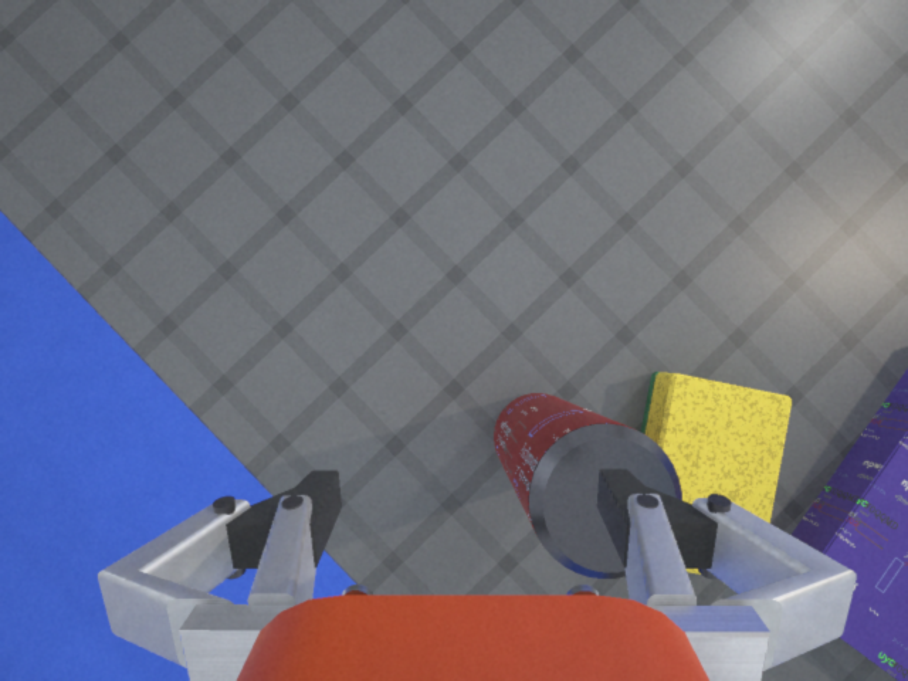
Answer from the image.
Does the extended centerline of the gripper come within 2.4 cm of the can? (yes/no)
No
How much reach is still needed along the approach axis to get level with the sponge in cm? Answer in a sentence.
For the fingertips to be even with the sponge, the arm must advance 13.8 cm.
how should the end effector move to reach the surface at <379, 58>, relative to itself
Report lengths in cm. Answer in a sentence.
For the jaws to reach the surface at <379, 58>, they need to travel 5.5 cm left, 15.8 cm up and 22.6 cm forward.
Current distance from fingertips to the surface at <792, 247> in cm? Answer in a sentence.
Distance from the claw tips to the surface at <792, 247> is estimated at 28.9 cm.
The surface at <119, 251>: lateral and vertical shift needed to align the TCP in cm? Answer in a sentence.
To center the surface at <119, 251> on the tool axis, the gripper moves 21.2 cm left and 4.3 cm up.
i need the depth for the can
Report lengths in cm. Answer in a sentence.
Relative to the camera, the can sits at a depth of 16.1 cm.
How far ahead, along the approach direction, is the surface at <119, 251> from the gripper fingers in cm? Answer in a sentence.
The approach depth from the fingertips to the surface at <119, 251> is about 18.5 cm.
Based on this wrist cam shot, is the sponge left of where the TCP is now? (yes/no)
No
